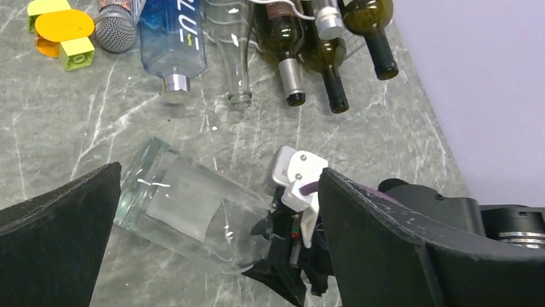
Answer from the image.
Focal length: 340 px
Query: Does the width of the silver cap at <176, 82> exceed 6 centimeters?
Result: nope
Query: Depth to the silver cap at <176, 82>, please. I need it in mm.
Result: 396 millimeters
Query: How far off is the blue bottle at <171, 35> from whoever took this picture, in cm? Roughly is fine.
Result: 39 centimeters
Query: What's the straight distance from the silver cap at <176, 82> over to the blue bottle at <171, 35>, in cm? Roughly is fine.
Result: 5 centimeters
